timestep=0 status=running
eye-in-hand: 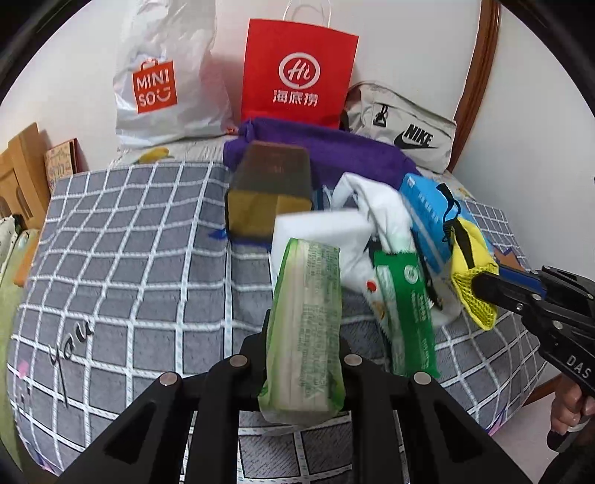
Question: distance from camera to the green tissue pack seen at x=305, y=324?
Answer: Roughly 7.2 cm.

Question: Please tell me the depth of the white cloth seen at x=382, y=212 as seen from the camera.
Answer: The depth is 21.8 cm.

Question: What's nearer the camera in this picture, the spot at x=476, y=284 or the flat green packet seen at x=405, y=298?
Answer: The spot at x=476, y=284 is the nearer one.

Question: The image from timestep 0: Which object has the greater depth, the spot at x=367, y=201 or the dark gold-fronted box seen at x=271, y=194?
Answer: The spot at x=367, y=201, it's more distant.

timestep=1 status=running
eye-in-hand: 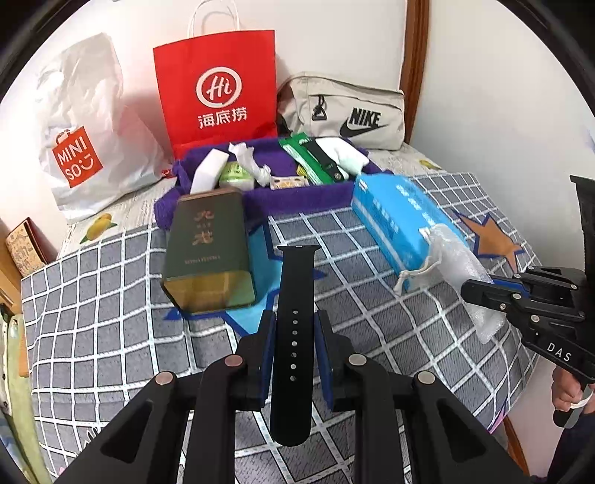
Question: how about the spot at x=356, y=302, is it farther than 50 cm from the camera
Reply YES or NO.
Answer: NO

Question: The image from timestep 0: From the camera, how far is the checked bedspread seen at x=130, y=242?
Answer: 20.1 cm, roughly.

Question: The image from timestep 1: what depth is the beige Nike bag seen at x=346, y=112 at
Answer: Approximately 42.0 cm.

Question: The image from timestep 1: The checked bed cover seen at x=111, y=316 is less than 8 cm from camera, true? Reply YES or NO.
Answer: NO

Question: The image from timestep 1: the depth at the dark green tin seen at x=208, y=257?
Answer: I'd estimate 17.8 cm.

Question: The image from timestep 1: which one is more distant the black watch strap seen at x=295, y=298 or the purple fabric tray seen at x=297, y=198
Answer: Probably the purple fabric tray.

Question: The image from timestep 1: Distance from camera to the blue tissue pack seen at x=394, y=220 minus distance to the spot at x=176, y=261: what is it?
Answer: The blue tissue pack seen at x=394, y=220 sits 5.7 cm further back.

